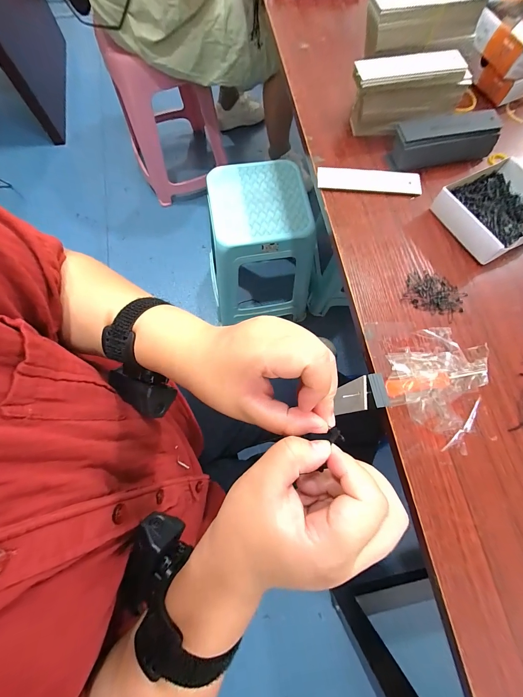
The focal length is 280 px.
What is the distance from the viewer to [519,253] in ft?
1.063

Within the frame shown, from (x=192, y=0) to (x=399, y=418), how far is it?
3.390ft

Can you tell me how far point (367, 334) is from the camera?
29.2 centimetres

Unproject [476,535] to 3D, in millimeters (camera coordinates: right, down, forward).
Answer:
(183, 160, 238)

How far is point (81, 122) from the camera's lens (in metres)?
1.385

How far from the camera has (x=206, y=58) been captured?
78.7 centimetres

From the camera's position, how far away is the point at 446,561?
0.231 metres

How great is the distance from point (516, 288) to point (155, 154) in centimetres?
125.8

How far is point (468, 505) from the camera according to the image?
0.801ft

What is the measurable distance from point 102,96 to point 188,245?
1.004 metres

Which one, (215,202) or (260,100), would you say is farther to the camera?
(260,100)

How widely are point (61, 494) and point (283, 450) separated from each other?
137 millimetres

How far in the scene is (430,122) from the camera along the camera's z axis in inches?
13.36

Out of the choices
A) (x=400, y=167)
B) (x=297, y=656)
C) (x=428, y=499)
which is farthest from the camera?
(x=297, y=656)

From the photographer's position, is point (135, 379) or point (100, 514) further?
point (135, 379)

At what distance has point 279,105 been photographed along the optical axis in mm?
1002

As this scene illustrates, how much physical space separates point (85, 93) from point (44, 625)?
2097mm

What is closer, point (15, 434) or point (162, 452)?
point (15, 434)

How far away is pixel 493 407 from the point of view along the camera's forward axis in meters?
0.271

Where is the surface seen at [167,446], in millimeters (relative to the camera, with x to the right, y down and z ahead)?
(-103, 108, 306)

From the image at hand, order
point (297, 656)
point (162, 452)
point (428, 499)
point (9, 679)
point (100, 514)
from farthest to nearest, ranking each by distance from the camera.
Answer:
point (297, 656) → point (162, 452) → point (428, 499) → point (100, 514) → point (9, 679)

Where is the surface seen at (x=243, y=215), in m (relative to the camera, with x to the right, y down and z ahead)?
(-0.044, -0.322, 0.674)

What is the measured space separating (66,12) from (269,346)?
2.673 meters
